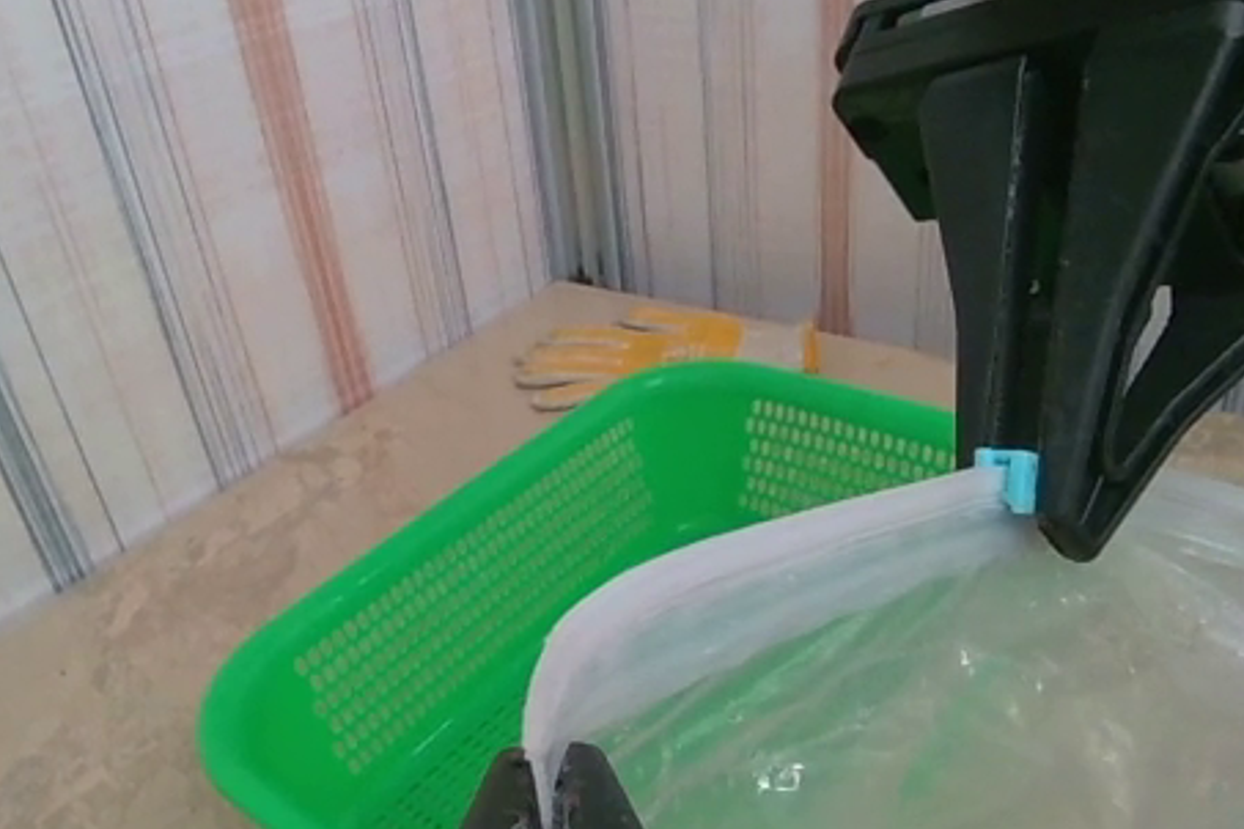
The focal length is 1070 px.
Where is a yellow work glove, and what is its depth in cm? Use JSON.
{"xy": [569, 366], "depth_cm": 84.7}
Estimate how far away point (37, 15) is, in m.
0.629
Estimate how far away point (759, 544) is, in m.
0.121
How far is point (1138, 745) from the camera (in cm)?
18.3
